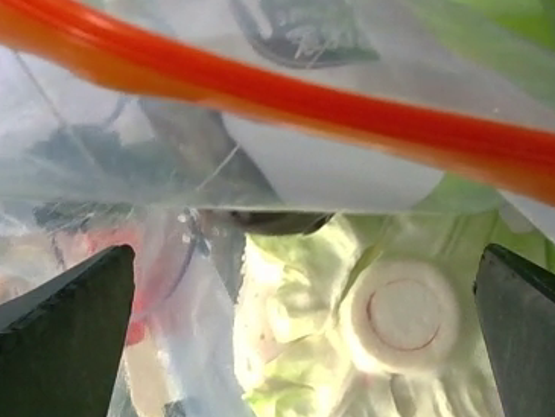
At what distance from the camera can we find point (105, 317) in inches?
5.15

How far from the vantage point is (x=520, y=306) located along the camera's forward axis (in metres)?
0.12

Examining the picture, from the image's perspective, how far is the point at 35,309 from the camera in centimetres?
10.1

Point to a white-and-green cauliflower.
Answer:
(377, 366)

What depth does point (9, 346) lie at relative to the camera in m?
0.09

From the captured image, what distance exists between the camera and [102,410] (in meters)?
0.13

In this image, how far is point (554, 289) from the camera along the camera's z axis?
0.348 ft

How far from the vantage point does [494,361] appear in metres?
0.13

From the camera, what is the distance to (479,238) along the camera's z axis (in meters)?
0.19
